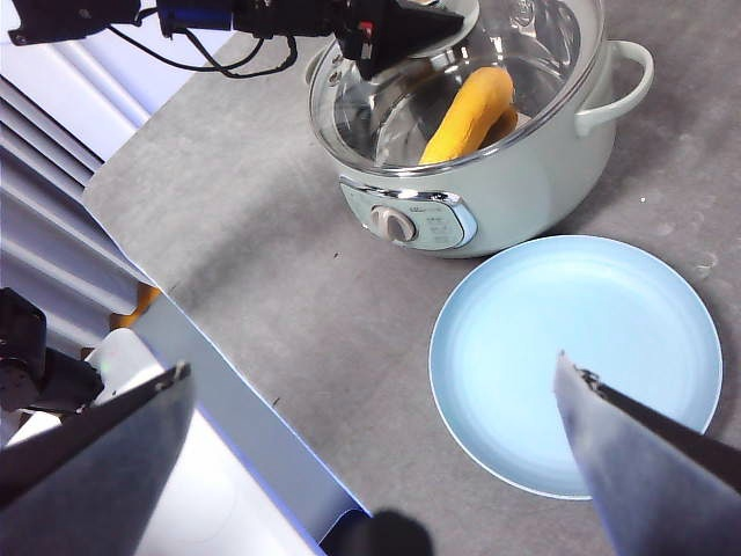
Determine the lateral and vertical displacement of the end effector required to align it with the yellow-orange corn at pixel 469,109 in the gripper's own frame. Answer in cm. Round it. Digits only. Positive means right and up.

+8, +4

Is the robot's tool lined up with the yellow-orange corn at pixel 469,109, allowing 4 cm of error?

No

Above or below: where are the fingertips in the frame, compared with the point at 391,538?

Above

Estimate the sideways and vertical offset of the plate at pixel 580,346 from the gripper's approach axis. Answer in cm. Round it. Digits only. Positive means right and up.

+15, -12

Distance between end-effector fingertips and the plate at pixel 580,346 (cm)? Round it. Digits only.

31

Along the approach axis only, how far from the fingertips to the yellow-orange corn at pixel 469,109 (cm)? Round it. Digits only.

36

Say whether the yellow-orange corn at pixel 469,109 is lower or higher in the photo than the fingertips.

Higher

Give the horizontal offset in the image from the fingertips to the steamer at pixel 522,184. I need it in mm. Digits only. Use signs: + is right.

+106

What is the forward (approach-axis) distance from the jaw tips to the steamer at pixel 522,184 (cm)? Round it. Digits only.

27

